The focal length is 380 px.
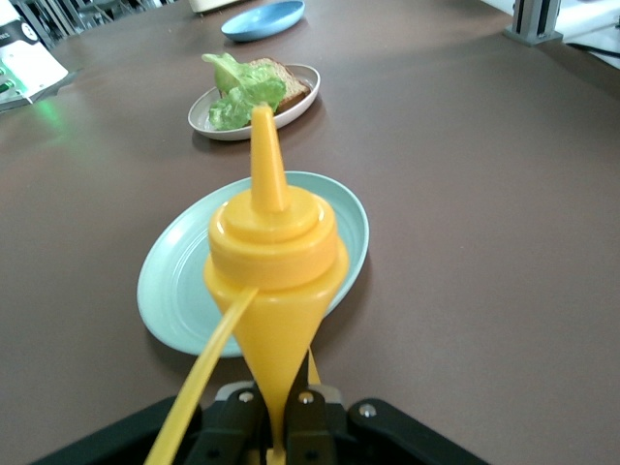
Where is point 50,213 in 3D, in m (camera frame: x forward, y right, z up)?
(0.491, -0.346, 0.027)

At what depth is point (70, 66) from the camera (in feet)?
3.588

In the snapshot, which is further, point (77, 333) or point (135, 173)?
point (135, 173)

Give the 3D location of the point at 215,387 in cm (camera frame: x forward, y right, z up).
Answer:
(25.8, -6.7, -10.6)

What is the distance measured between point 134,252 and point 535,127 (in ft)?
1.408

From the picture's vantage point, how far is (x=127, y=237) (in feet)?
1.345

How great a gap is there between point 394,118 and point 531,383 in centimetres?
32.7

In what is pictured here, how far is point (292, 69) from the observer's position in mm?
585

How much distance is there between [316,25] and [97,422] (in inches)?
31.47

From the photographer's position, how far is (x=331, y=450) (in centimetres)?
8.8

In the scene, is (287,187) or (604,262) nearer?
(287,187)

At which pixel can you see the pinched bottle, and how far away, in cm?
(276, 263), 10.4 cm

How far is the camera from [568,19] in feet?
1.705

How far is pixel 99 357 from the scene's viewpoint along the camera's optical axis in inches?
11.82

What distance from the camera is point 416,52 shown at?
1.877 feet

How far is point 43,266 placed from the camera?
0.409 m

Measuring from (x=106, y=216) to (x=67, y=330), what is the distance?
0.165 meters

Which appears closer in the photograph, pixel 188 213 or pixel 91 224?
pixel 188 213

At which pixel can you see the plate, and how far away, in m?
(204, 122), 0.539 m
